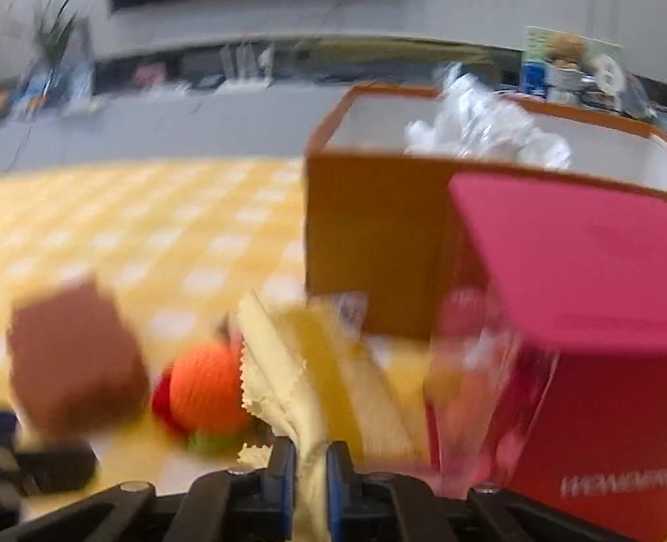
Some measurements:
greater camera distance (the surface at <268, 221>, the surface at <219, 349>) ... the surface at <268, 221>
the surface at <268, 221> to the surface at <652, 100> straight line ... 188 centimeters
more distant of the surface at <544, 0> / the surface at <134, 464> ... the surface at <544, 0>
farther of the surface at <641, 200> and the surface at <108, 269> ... the surface at <108, 269>
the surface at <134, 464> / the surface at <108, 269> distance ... 21 centimeters
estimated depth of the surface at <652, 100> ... 158 centimeters
